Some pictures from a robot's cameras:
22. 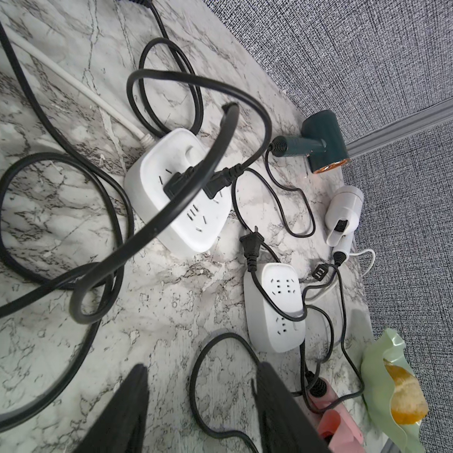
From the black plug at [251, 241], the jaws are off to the left as seen in the photo.
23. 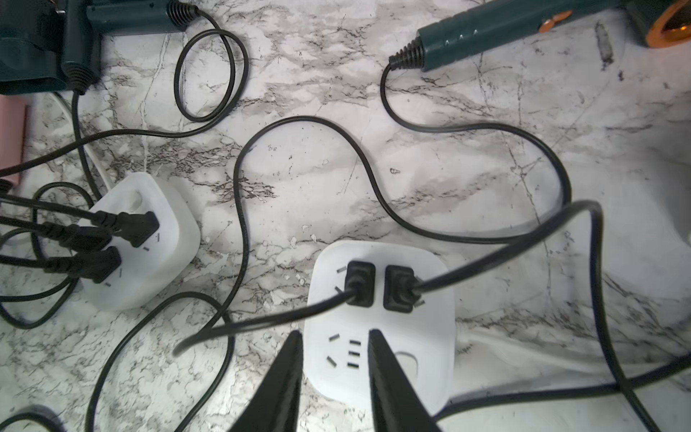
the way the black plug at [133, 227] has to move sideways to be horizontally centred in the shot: right.
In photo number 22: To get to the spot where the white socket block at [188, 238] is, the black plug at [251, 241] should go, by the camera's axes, 72mm to the left, 6mm up and 86mm back.
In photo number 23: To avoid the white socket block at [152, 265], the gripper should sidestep right.
